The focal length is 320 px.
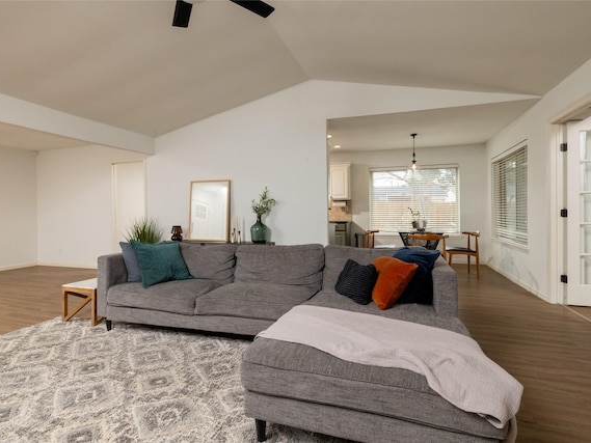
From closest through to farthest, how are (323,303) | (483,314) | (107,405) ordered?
(107,405) < (323,303) < (483,314)

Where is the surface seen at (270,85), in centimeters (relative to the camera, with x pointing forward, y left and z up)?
(434, 34, 185)

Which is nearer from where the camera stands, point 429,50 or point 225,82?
point 429,50

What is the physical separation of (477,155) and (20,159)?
9.42 meters

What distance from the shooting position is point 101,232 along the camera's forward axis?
6.48 meters

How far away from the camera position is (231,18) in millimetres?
2874

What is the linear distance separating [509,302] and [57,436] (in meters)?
4.39

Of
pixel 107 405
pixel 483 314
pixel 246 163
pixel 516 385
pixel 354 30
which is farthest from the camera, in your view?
pixel 246 163

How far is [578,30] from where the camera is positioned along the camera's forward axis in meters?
2.57

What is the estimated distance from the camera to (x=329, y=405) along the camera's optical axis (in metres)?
1.42

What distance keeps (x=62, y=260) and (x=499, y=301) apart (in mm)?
7995

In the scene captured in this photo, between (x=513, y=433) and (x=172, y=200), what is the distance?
4957 millimetres

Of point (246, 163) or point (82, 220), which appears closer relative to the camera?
point (246, 163)

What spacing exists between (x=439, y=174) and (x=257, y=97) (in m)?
4.21

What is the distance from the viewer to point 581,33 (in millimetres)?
2604

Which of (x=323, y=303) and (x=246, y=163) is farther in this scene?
(x=246, y=163)

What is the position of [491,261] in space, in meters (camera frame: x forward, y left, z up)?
(6.10, -3.72, -0.77)

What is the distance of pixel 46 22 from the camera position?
8.27 feet

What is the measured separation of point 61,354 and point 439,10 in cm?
401

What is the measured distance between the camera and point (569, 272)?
370 centimetres

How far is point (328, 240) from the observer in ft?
14.7

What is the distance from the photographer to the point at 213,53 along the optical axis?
339 centimetres

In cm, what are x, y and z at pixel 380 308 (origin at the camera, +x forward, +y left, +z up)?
(227, -60, -62)
